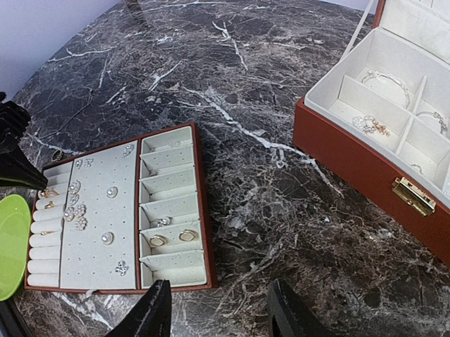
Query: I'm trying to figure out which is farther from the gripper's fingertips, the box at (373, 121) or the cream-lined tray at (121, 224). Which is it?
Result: The box.
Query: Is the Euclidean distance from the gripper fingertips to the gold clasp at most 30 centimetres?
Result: Yes.
